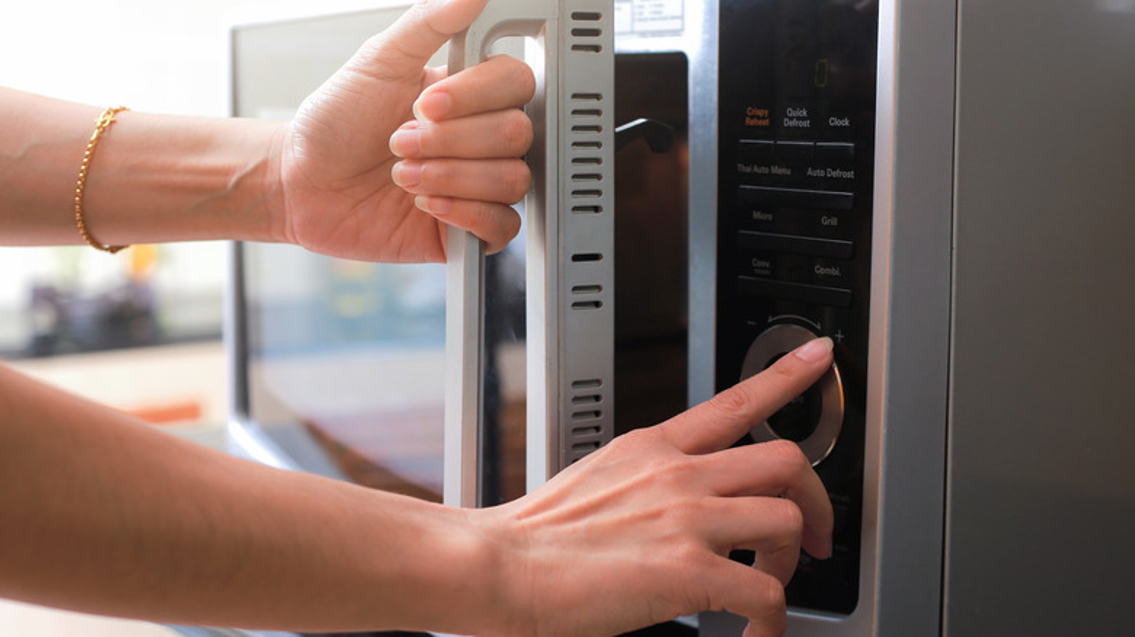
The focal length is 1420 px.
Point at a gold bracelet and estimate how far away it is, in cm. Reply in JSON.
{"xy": [83, 178], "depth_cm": 61.8}
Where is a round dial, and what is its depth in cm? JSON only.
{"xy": [803, 409], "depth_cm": 48.4}
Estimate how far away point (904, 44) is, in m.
0.44
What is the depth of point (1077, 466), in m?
0.46
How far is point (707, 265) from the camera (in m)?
0.50
